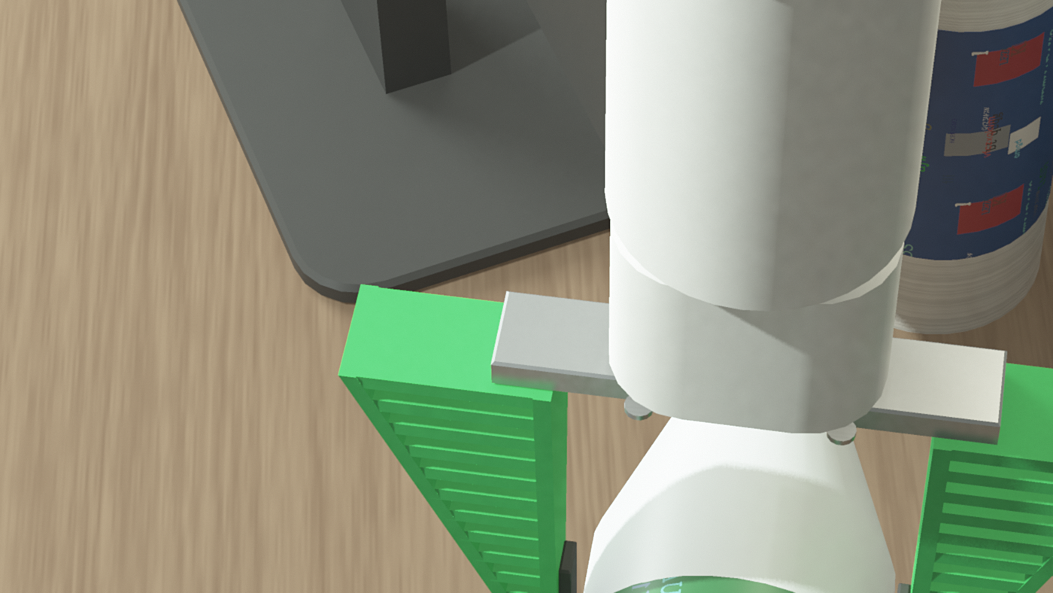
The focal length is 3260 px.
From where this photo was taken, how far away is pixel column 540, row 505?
approximately 22.9 inches
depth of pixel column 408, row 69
approximately 45.8 inches
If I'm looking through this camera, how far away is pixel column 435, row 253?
approximately 44.2 inches
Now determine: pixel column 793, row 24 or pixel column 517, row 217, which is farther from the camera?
pixel column 517, row 217
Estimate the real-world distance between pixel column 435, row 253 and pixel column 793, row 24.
approximately 26.4 inches
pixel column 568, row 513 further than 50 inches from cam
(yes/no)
no
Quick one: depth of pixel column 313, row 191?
approximately 44.9 inches
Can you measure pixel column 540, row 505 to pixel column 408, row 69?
approximately 23.4 inches
